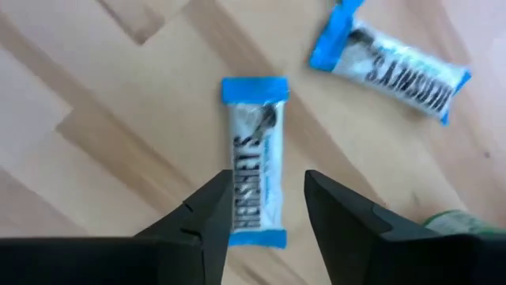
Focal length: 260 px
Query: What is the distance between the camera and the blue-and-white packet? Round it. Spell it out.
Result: thirteen centimetres
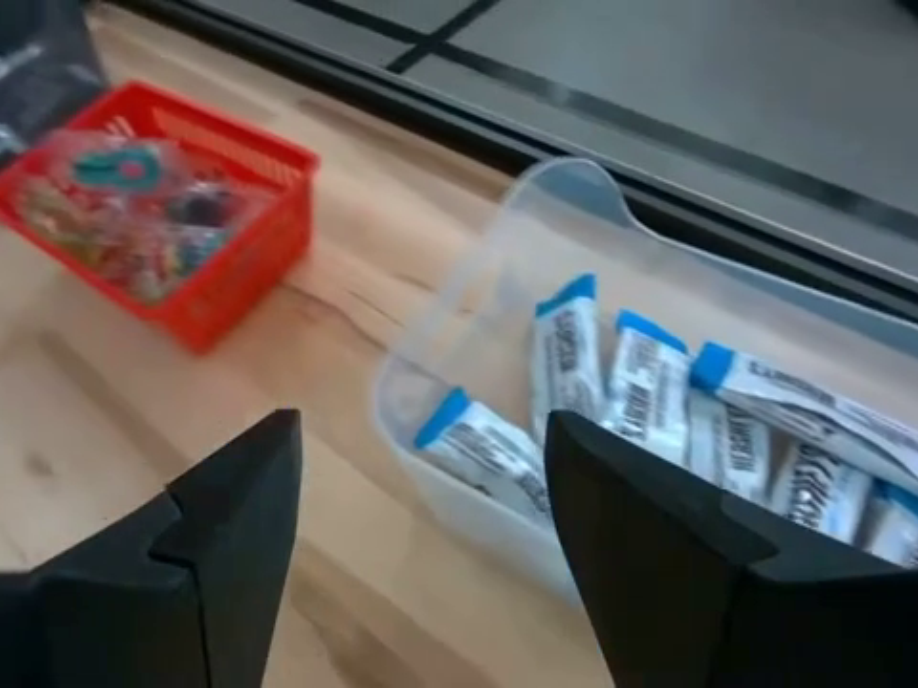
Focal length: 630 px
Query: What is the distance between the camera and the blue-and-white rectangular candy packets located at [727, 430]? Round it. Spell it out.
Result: twenty-three centimetres
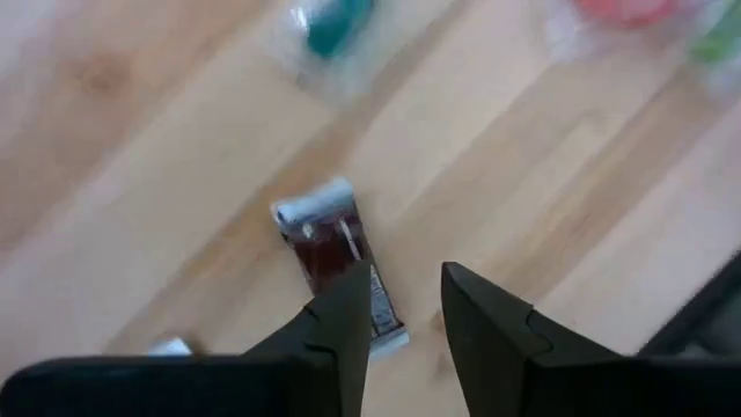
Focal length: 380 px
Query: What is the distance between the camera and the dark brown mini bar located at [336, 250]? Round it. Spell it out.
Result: fourteen centimetres
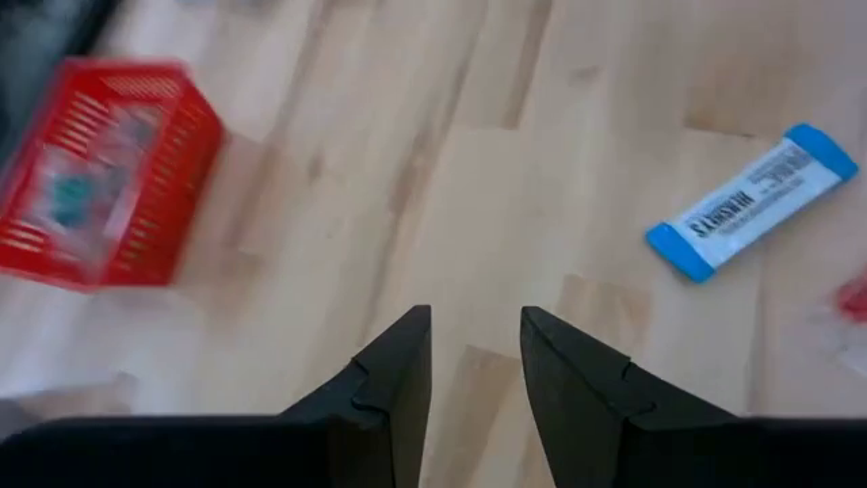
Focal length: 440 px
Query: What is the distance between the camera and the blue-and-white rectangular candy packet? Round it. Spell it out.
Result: twenty centimetres
